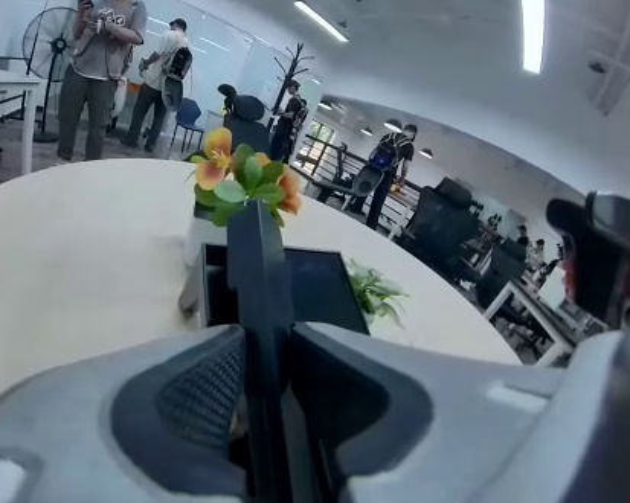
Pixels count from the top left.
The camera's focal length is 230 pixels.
### I need to know: is the orange flowers at (x=237, y=171) over 30cm from the camera?
No

### how far away is point (x=385, y=173) from the camera in this shot
No need to be exact. Tell me briefly.
Looking through the camera, point (x=385, y=173) is about 281cm away.

### Tell me the distance from the viewpoint to point (x=156, y=72). No need to be exact. Tell me briefly.
Relative to the camera, point (x=156, y=72) sits at a depth of 178cm.

